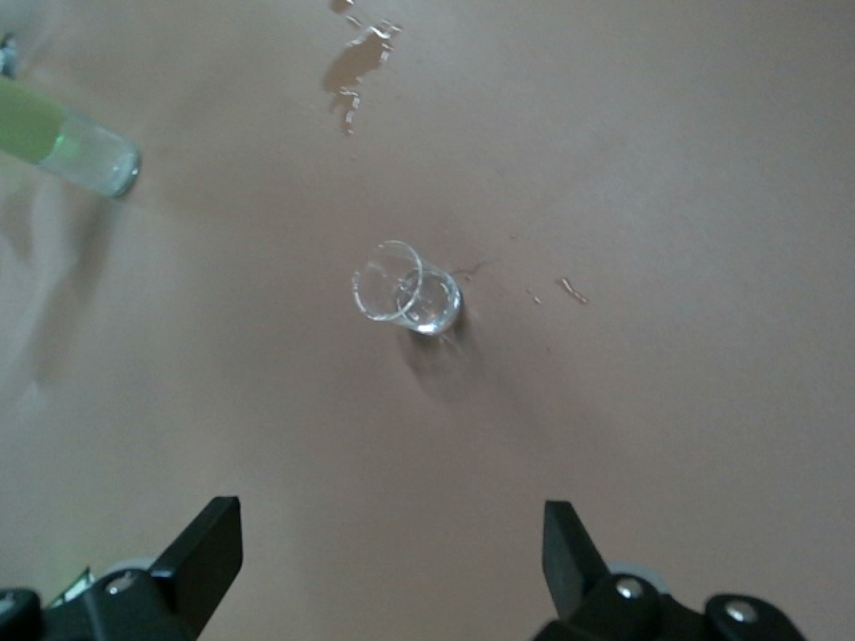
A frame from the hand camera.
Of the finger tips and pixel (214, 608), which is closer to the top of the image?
The finger tips.
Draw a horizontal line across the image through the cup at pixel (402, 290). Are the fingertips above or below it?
Below.
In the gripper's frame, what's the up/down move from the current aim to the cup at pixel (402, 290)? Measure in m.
0.058 meters up.
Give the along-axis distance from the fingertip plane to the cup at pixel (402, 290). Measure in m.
0.212 meters.
